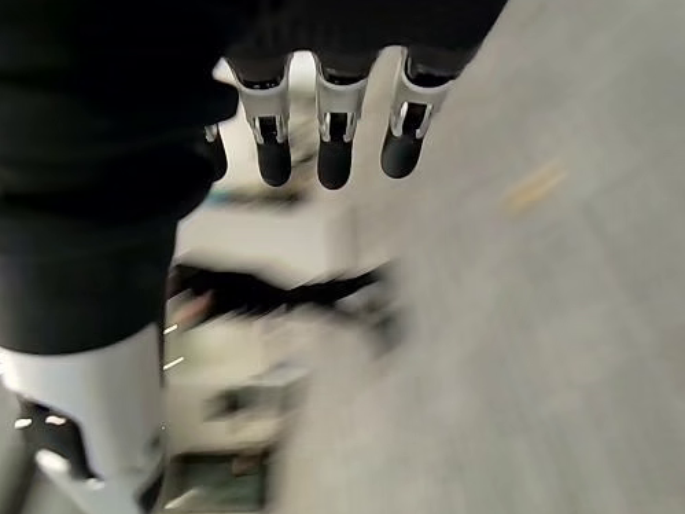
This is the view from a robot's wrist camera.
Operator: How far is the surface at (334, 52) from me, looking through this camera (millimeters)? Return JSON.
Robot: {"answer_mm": 65}
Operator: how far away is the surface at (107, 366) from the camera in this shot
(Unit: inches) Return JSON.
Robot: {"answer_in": 3.1}
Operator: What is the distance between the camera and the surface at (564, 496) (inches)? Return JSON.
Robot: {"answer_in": 41.0}
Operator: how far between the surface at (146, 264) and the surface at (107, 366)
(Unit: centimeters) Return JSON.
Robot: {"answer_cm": 2.8}
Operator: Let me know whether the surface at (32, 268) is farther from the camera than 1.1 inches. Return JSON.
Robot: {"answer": true}
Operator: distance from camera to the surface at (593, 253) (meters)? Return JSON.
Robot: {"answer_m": 1.080}
